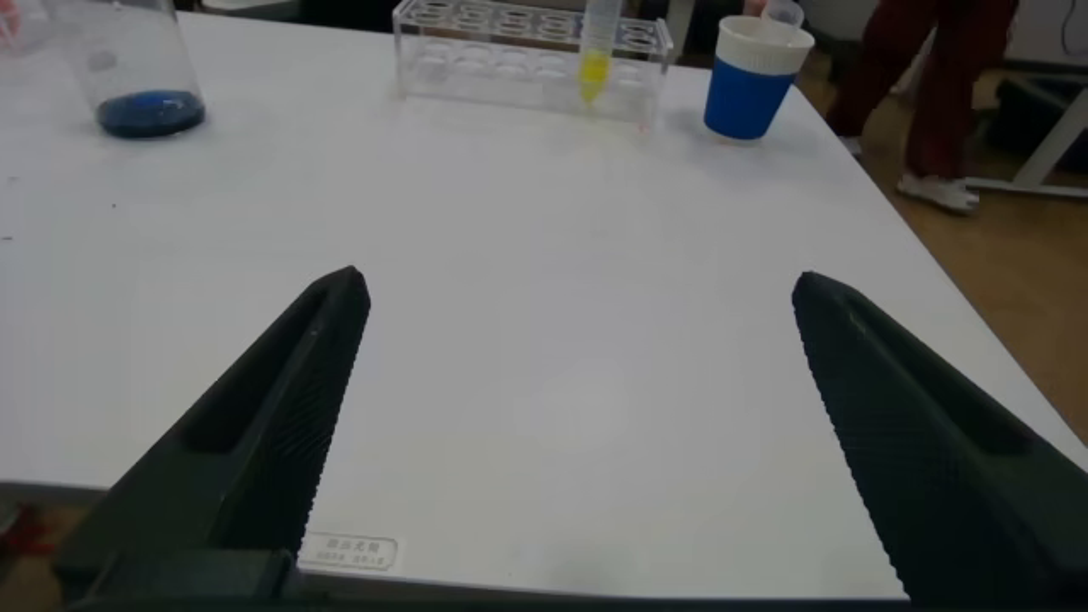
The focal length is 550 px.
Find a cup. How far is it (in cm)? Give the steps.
Position in the image: (757, 62)
Opposite edges: (713, 73), (790, 86)
Span in the image = √((790 - 713)² + (86 - 73)²) = 78 px
Actual span ≈ 6.4 cm
Depth = focal length · actual span / span in the image = 550 · 6.4 / 78 = 45.1 cm
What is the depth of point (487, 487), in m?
0.236
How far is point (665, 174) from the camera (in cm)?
44.7
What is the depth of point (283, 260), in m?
0.330
